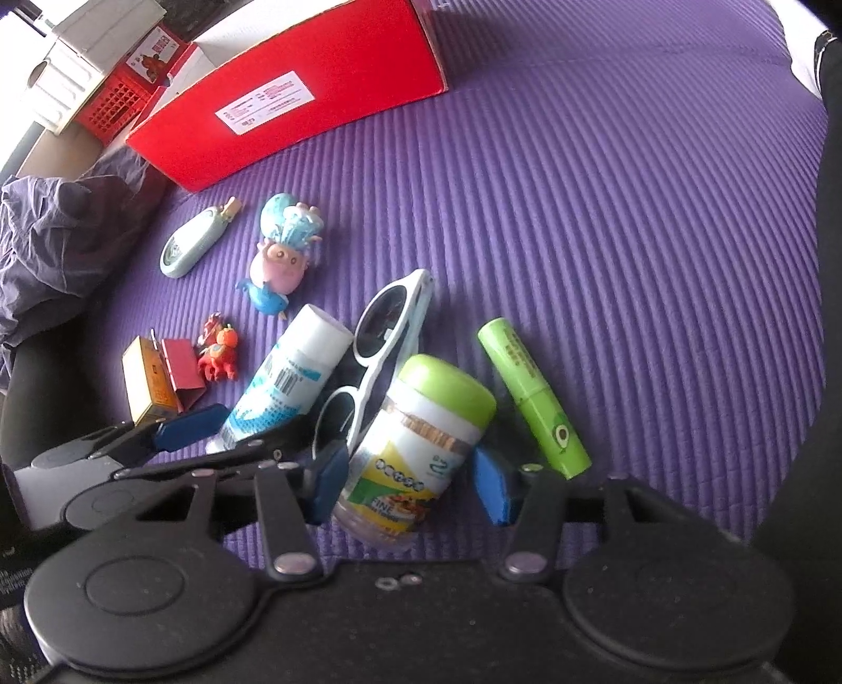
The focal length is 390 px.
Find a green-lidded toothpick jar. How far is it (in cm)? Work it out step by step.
Location: (416, 448)
Endpoints: (370, 426), (451, 480)
Apparent size = √((451 − 370)² + (480 − 426)²) = 97 px
Real size ≈ 3.8 cm
Depth = focal length × real size ÷ apparent size = 390 × 3.8 ÷ 97 = 15.3 cm
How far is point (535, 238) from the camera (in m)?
0.201
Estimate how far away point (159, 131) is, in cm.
24.7
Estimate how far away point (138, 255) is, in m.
0.359
